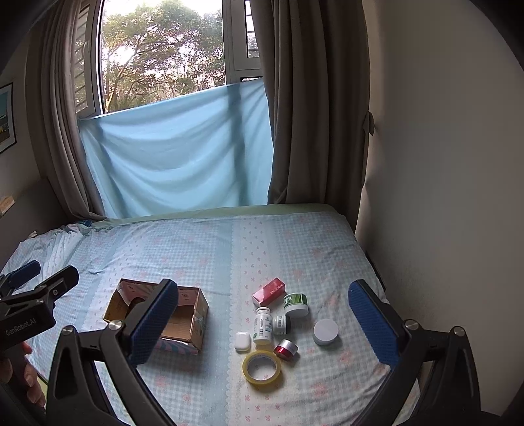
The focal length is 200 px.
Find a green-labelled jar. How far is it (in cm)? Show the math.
Pixel: (296, 305)
Edge pixels: (283, 306), (308, 304)
Apparent size = sqrt((308 - 283)**2 + (306 - 304)**2) = 25 px
Real size ~ 6.9 cm
Depth = focal length * real size / apparent size = 200 * 6.9 / 25 = 55.2 cm
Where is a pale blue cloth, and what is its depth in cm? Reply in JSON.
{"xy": [177, 157], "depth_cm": 106.6}
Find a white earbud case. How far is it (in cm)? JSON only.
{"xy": [242, 341], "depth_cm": 48.7}
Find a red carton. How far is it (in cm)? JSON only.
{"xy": [269, 292], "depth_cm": 59.2}
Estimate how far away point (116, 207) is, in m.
1.23
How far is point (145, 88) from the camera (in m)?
0.82
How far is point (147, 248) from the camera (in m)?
0.81
